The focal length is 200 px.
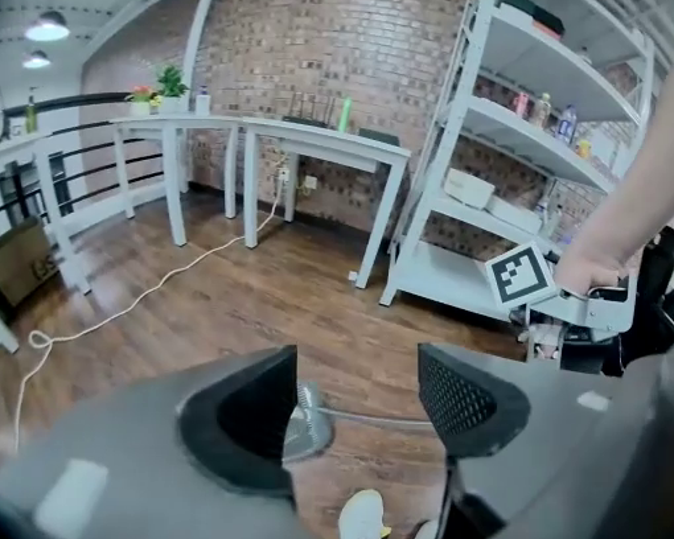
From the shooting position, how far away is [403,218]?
1290 mm

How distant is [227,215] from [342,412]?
147.2 cm

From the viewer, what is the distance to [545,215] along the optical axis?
0.754 metres

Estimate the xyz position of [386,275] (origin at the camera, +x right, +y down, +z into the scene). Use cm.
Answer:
(31.3, 4.0, 123.5)

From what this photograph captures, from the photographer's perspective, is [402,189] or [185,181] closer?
[402,189]

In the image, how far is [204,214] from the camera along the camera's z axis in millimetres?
1395

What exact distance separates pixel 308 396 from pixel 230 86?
2067 mm

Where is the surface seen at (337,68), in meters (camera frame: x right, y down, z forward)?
(-0.035, -1.286, 0.916)

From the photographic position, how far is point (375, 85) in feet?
3.030

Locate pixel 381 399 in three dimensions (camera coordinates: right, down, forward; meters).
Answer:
(0.145, 0.464, 0.633)

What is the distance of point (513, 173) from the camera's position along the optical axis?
3.022ft

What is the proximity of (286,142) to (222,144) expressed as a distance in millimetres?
1062

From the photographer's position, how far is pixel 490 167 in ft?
3.142

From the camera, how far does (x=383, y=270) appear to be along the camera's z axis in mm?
1283

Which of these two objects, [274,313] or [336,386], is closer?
[336,386]

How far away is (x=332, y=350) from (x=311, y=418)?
0.878 feet

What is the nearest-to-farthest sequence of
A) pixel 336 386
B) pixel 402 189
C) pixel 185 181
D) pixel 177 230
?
pixel 336 386, pixel 177 230, pixel 402 189, pixel 185 181

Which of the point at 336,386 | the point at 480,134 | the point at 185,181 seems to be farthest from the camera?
the point at 185,181

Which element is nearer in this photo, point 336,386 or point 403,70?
point 336,386

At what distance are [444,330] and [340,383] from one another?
0.613 m

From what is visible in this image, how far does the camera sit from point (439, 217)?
1.245 m

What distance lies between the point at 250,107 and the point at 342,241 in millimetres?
1274

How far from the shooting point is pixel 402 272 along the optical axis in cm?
88.9
